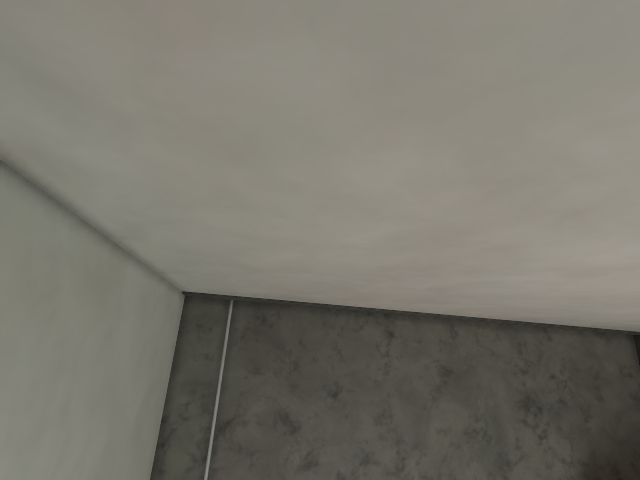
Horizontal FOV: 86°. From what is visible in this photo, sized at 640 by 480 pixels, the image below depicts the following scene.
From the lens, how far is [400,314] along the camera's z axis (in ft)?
6.267

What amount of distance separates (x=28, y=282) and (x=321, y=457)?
1510 mm

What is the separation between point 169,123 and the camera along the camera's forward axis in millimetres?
412

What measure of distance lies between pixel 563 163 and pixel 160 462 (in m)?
1.865

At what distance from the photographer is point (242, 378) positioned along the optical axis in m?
1.696

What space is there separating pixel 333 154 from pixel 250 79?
5.95 inches

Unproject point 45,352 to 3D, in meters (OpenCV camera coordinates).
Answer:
(-0.552, 0.226, 0.688)

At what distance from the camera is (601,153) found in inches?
16.20

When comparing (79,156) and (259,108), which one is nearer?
(259,108)

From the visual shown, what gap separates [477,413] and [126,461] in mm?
1646

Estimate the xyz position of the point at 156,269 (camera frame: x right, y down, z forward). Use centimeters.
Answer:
(-59.2, 10.7, 123.9)

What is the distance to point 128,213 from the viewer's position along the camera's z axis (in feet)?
2.337

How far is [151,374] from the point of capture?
54.01 inches

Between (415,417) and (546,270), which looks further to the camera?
(415,417)

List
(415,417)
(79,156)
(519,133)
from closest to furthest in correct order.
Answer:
(519,133) < (79,156) < (415,417)

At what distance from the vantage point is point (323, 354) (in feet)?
5.875

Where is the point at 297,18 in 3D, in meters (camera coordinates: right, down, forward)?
(-0.018, -0.176, 0.271)

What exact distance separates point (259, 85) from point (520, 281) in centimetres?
101.5

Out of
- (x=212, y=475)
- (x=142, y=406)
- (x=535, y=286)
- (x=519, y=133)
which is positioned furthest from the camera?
(x=212, y=475)

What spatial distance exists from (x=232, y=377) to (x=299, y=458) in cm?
49.6

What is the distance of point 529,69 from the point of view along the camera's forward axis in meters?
0.303

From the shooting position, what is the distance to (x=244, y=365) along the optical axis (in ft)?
5.628

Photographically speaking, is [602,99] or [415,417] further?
[415,417]
